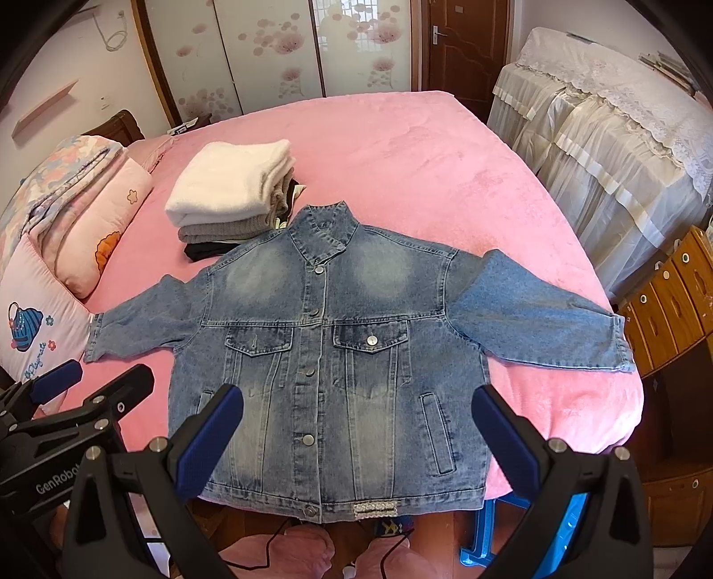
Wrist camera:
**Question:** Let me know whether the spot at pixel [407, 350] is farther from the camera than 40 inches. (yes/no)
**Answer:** No

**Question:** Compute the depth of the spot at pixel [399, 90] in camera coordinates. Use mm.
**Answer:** About 1679 millimeters

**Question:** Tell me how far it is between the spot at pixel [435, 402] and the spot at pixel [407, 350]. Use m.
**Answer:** About 0.096 meters

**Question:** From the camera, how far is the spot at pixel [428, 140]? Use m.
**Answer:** About 0.820 meters

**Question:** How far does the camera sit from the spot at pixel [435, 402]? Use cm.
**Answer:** About 38.6 centimeters

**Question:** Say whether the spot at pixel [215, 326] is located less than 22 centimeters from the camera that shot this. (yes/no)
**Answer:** No

